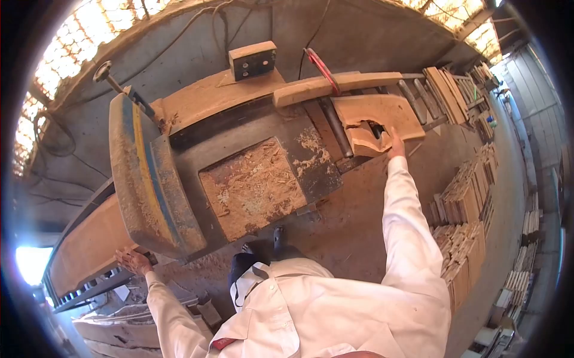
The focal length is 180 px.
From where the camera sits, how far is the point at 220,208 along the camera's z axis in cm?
58.8

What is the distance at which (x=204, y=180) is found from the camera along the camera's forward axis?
23.27 inches

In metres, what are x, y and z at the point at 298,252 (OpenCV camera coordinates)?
(0.050, 0.561, 1.525)

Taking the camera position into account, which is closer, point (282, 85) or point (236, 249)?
point (282, 85)

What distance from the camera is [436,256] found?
9.60 inches

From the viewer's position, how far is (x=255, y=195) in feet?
2.048

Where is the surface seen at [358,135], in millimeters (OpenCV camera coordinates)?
(247, -196, 637)

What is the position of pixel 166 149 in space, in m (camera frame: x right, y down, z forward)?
(-0.385, -0.118, 0.454)

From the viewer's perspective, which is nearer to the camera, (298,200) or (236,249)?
(298,200)

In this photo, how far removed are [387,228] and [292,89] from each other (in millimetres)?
539

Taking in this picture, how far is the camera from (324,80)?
61.6 centimetres

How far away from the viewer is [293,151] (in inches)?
25.77

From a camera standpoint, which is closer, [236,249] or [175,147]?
[175,147]

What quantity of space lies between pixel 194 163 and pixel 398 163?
2.266 ft

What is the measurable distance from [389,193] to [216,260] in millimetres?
1432

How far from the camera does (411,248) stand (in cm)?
29.0

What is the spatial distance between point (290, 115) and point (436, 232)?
2.140 m

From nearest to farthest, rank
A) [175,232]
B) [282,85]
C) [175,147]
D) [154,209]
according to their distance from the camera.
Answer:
1. [154,209]
2. [175,232]
3. [175,147]
4. [282,85]

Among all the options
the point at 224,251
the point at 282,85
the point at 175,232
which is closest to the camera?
the point at 175,232

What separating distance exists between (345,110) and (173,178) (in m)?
0.664

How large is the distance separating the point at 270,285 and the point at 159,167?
18.01 inches

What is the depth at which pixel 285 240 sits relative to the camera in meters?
1.514

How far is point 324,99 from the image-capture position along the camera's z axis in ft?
2.349
